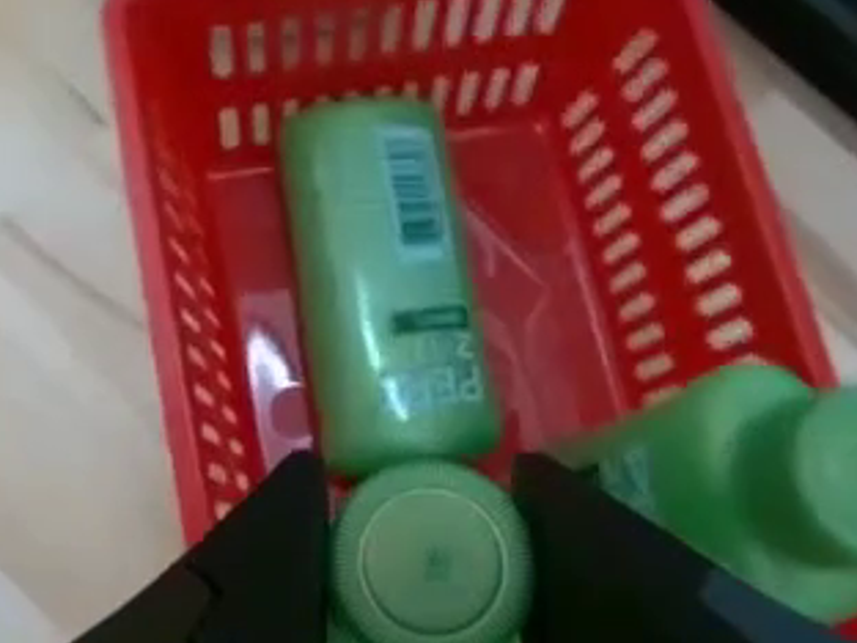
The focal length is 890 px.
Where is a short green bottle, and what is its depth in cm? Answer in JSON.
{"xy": [385, 295], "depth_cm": 18.2}
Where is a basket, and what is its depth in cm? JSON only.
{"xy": [534, 26], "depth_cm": 19.6}
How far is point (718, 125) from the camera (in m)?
0.168
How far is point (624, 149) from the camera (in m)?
0.198
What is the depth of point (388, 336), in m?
0.180
